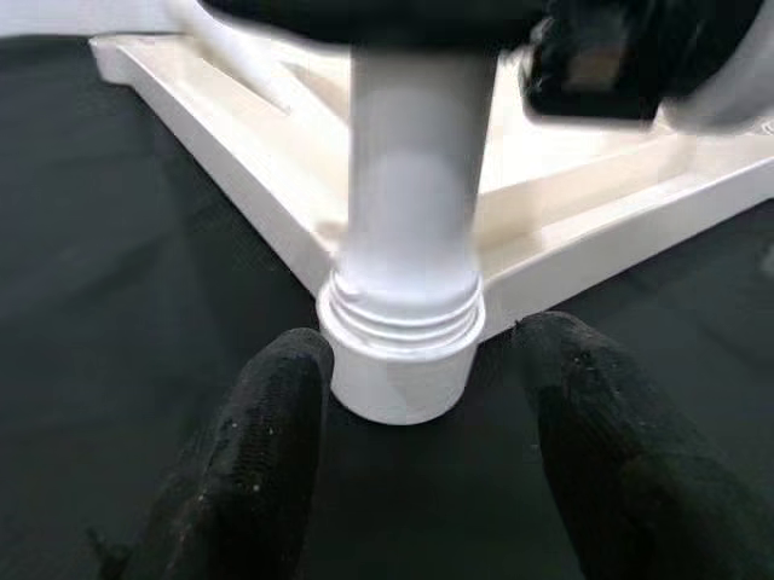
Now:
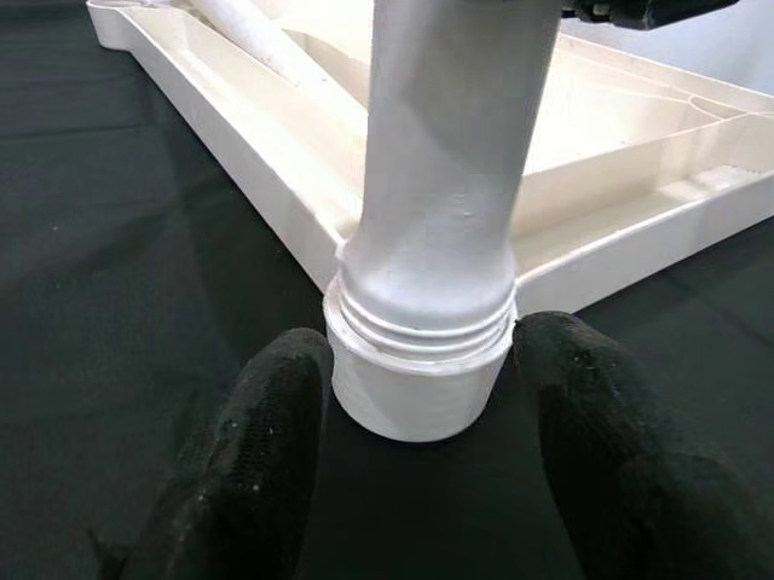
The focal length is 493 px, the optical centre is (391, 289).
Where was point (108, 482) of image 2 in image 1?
[117, 484]
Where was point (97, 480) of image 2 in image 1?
[107, 482]
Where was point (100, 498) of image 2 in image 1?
[110, 498]
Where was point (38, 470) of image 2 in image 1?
[50, 475]
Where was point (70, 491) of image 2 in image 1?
[81, 492]
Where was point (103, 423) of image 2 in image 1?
[111, 430]
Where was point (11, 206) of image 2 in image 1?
[19, 234]
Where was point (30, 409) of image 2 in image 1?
[41, 419]
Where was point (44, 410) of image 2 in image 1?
[54, 420]
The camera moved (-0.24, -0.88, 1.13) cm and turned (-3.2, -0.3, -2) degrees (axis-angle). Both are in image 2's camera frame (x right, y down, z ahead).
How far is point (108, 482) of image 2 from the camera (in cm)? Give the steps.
In image 1: (117, 484)
Lens distortion: small
With the camera's turn undone = (117, 484) rotated by (3.2, 0.3, 2) degrees = (120, 443)
Shift in y = 443 - 482 = -39 px
Pixels from centre = 443 - 289 = 154 px
Depth = (focal length * move down - pixels from centre * move ahead) / shift = (493 * (-0.88) - 154 * 1.13) / (-39) = (-433.84 - 174.02) / (-39) = -607.86 / (-39) = 15.6 cm
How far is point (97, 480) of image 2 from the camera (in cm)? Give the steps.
In image 1: (107, 482)
Lens distortion: small
With the camera's turn undone = (107, 482) rotated by (3.2, 0.3, 2) degrees = (110, 441)
Shift in y = 441 - 480 = -39 px
Pixels from centre = 441 - 289 = 152 px
Depth = (focal length * move down - pixels from centre * move ahead) / shift = (493 * (-0.88) - 152 * 1.13) / (-39) = (-433.84 - 171.76) / (-39) = -605.6 / (-39) = 15.5 cm
